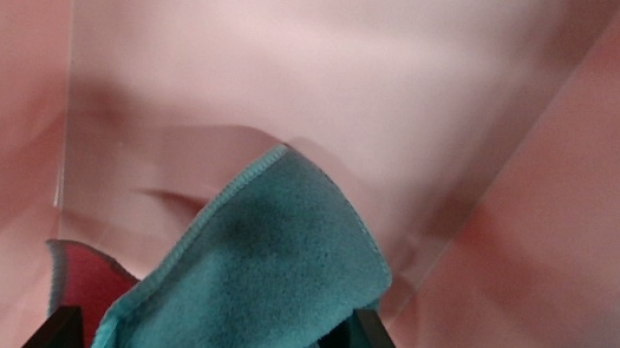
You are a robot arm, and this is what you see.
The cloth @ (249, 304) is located 0.6in from the end effector's fingertips.
